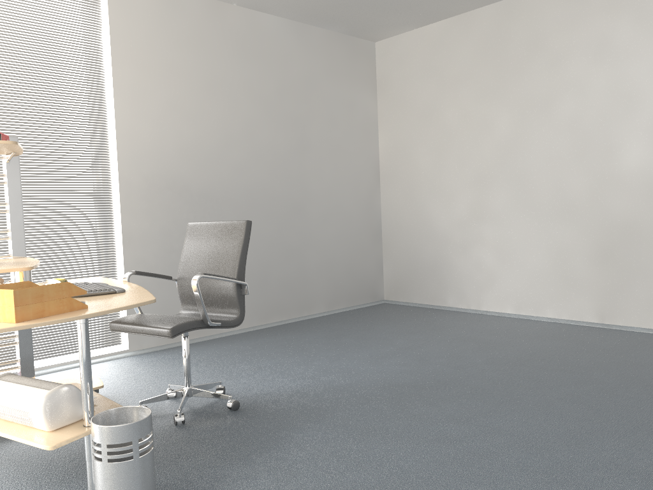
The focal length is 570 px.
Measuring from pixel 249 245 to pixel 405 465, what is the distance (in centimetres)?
324

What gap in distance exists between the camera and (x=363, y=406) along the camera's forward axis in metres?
3.10

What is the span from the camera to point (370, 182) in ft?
21.1

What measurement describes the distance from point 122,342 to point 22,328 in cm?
280

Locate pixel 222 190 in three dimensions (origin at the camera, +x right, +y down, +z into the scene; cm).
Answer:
(-93, -49, 508)

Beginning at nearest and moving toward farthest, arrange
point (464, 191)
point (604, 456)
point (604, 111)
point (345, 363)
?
point (604, 456), point (345, 363), point (604, 111), point (464, 191)

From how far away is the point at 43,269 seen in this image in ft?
13.5

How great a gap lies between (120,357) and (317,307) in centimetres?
212

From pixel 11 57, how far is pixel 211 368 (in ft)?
8.52

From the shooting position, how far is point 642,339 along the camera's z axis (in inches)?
172

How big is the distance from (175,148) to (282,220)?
1.30m

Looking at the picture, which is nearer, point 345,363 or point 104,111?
point 345,363

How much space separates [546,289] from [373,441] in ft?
10.4

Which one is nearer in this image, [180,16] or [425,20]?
[180,16]

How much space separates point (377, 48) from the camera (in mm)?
6445

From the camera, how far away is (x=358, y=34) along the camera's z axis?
615 cm

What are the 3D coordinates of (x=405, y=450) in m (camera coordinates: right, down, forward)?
(0.35, 0.91, 2.51)

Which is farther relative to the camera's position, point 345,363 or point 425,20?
point 425,20

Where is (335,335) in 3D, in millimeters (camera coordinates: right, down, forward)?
(80, 791, 4920)

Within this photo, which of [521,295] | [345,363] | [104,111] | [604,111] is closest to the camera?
[345,363]

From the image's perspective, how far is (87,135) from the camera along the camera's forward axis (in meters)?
4.32

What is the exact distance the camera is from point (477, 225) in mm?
5658

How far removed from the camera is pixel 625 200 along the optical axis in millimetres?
4639
